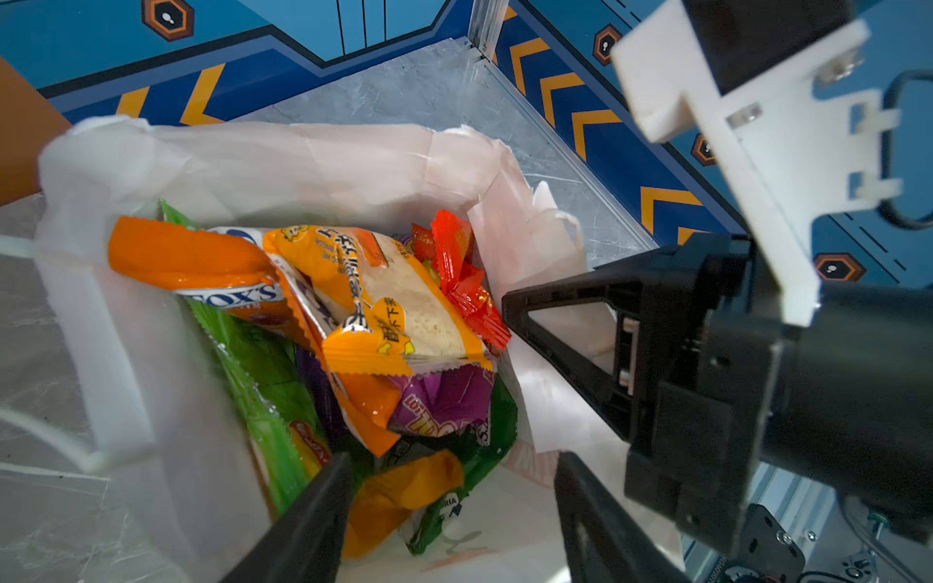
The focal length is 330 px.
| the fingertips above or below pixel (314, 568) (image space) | above |
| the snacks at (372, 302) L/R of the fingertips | left |
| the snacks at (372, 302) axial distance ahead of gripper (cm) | 5.3 |
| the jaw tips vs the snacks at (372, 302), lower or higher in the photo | lower |
